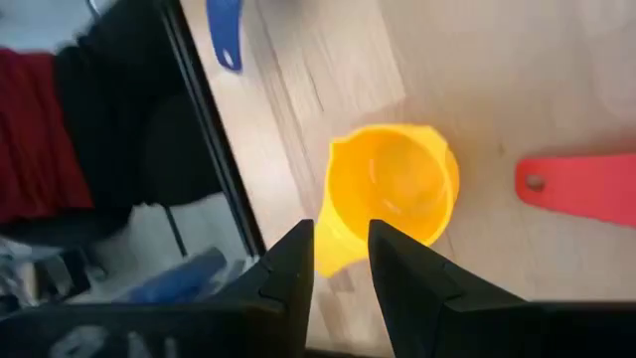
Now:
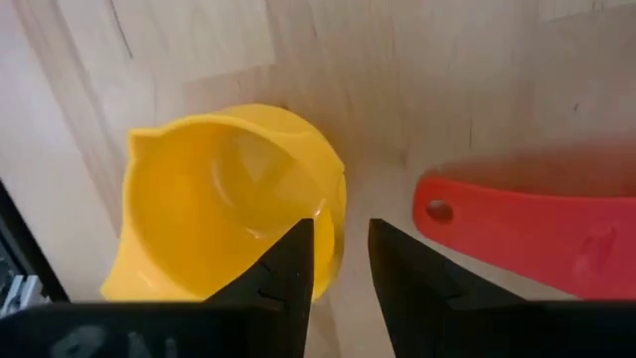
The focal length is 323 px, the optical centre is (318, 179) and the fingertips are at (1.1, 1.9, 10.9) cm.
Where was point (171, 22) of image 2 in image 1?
[344, 87]
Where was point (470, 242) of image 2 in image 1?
[562, 200]
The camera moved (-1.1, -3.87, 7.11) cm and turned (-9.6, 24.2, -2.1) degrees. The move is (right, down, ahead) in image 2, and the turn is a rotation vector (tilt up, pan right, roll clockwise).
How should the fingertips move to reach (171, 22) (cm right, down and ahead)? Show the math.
Match in image 1: (344, 87)
Lens distortion: small, but there's too little parallax to triangulate reliably
Estimated depth: about 12.2 cm
Right of the camera = (x - centre x) * depth / focal length = (171 - 318) * 12.2 / 323 = -5.6 cm
Down from the camera = (y - centre y) * depth / focal length = (22 - 179) * 12.2 / 323 = -5.9 cm
Offset = (right, down, depth) - fingertips = (-5.6, -5.9, 12.2) - (1.1, 1.9, 10.9) = (-6.7, -7.8, 1.3) cm
If I closed now, would that point be between the fingertips? no
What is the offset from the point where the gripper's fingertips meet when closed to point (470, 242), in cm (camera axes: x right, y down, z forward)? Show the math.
Match in image 1: (562, 200)
Lens distortion: small
Corrected for the turn = (562, 200) rotated by (9.6, -24.2, 2.1) degrees = (392, 151)
Shift in y = 151 - 242 = -91 px
Pixels from centre = 151 - 179 = -28 px
Depth = (focal length * move down - pixels from centre * move ahead) / shift = (323 * (-3.87) - (-28) * 7.11) / (-91) = (-1250.01 - (-199.08)) / (-91) = -1050.93 / (-91) = 11.5 cm
Right of the camera = (x - centre x) * depth / focal length = (470 - 318) * 11.5 / 323 = 5.4 cm
Down from the camera = (y - centre y) * depth / focal length = (242 - 179) * 11.5 / 323 = 2.2 cm
Offset = (right, down, depth) - fingertips = (5.4, 2.2, 11.5) - (1.1, 1.9, 10.9) = (4.3, 0.3, 0.6) cm
If I closed now, would that point be between the fingertips? maybe
